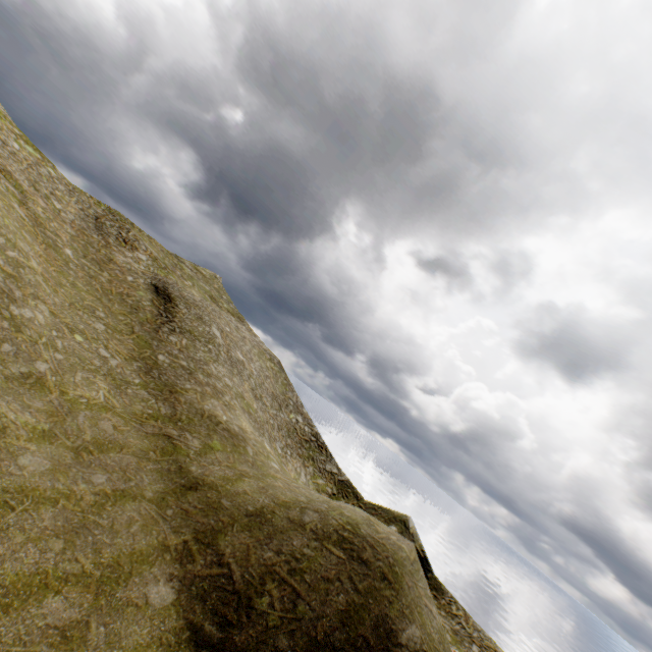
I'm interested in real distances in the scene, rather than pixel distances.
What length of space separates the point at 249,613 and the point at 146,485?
24.4ft

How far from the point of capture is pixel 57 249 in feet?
86.5

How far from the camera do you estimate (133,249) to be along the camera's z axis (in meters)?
40.8

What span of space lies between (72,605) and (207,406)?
14.9m

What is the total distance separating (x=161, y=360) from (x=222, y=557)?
1678 cm

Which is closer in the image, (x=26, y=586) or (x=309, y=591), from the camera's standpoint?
(x=26, y=586)

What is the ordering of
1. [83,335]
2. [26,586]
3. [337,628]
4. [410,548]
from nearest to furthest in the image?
[26,586], [337,628], [410,548], [83,335]

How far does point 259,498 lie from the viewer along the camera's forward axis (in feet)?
58.6

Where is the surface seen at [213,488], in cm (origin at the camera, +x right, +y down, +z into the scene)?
(-603, 870, 1745)

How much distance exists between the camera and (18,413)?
44.5 ft

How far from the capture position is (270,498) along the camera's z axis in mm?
18156

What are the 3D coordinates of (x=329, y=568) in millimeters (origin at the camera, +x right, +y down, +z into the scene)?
(162, 11046, 14820)

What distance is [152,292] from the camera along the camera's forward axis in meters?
34.8

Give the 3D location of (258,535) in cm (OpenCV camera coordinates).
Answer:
(-322, 994, 1548)

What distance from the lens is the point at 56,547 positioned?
36.2 feet

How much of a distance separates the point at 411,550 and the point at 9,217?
32577mm

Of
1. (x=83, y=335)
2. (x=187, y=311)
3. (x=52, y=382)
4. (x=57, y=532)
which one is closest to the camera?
(x=57, y=532)

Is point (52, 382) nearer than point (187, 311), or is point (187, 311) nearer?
point (52, 382)

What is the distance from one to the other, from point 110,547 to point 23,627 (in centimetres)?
314

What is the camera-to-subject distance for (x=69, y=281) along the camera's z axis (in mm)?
24484

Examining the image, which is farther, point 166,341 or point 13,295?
point 166,341

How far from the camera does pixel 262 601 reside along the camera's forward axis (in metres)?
12.9

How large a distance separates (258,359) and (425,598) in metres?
35.7
